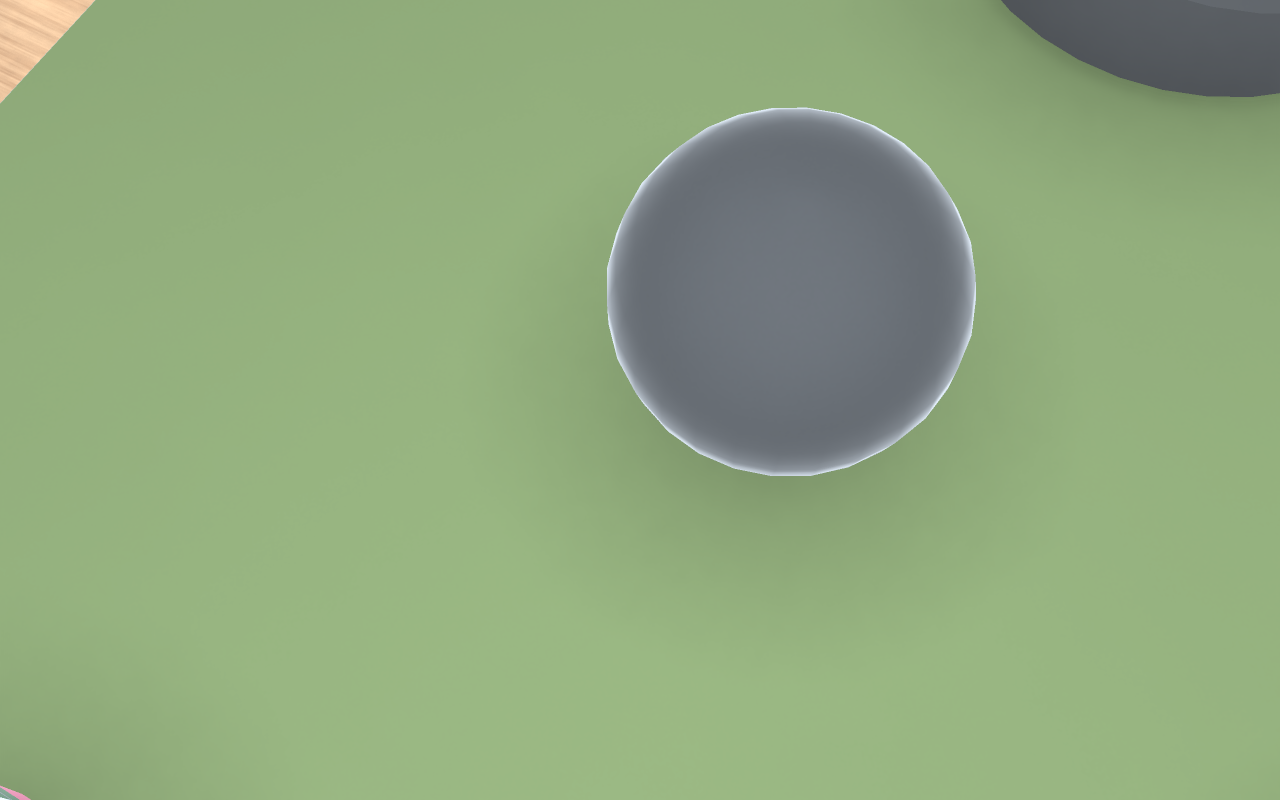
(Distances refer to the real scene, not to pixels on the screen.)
Prompt: how far apart pixel [405, 345] and pixel [688, 175]
Response: roughly 8.3 cm

Prompt: Is pixel [688, 175] in front of pixel [1097, 38], as seen from the camera? True or false?
Response: true

Prompt: How far does the camera sit from the ball seen at [791, 291]?
Response: roughly 19.8 cm

Prompt: Could you estimate how far pixel [405, 345] is from the camera?
Response: roughly 26.5 cm

